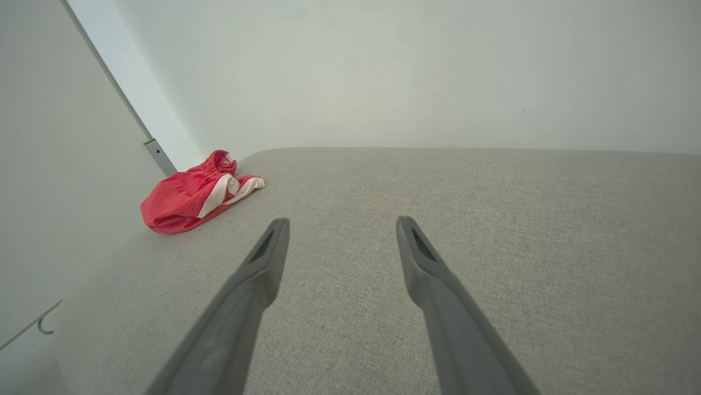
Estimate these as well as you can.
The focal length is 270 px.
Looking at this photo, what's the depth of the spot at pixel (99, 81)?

0.844m.

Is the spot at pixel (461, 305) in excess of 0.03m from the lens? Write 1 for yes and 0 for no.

1

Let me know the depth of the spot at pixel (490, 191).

0.266m.

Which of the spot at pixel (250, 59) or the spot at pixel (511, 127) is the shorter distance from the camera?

The spot at pixel (511, 127).

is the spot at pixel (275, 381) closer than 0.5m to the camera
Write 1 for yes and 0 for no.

1

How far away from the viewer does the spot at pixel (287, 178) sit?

0.427m.

